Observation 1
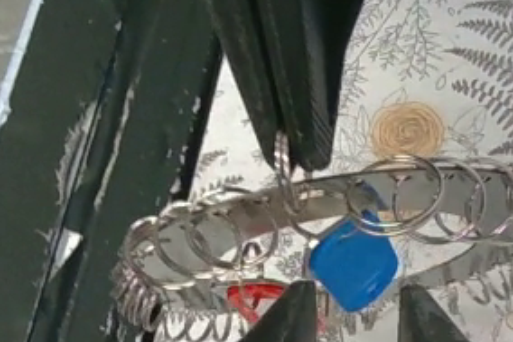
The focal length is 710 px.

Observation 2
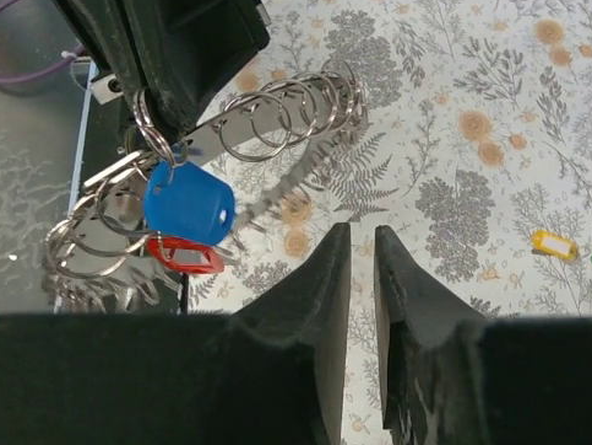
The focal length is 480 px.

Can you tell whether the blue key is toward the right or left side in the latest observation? Left.
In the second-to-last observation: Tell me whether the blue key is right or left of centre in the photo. Right.
